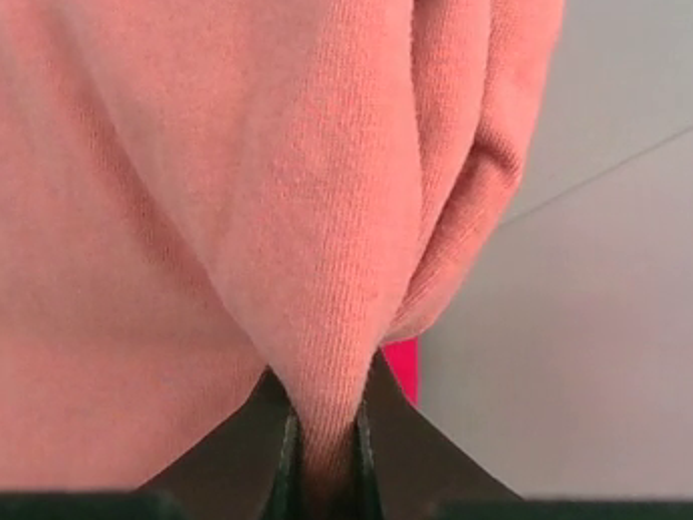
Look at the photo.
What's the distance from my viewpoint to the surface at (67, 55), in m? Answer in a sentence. The surface at (67, 55) sits 0.151 m from the camera.
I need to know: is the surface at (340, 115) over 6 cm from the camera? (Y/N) Y
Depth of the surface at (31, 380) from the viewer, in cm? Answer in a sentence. The depth of the surface at (31, 380) is 18.4 cm.
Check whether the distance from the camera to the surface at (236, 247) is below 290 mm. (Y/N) Y
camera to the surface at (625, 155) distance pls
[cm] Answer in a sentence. Measured from the camera, the surface at (625, 155) is 41.7 cm away.
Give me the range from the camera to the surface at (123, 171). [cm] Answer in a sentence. From the lens, the surface at (123, 171) is about 15.2 cm away.
